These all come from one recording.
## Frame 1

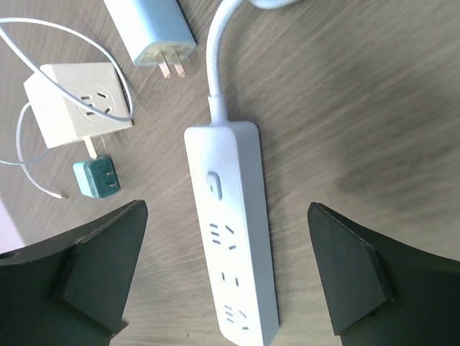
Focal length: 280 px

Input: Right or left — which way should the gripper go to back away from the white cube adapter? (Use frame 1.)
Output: right
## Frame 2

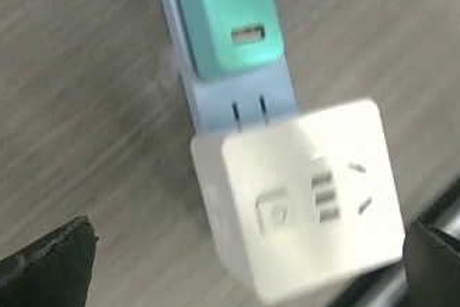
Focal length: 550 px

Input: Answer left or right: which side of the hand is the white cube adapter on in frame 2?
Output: right
